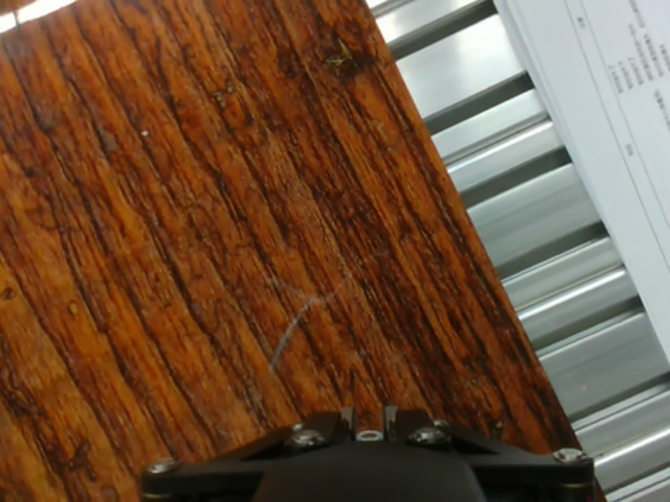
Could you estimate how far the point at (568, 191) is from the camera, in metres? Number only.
0.292
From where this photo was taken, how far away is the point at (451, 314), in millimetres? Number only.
299
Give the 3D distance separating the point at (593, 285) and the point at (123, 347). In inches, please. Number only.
8.9
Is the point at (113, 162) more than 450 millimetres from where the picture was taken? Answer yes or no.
no
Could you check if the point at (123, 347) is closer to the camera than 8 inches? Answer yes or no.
no
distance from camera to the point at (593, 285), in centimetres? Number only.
29.2
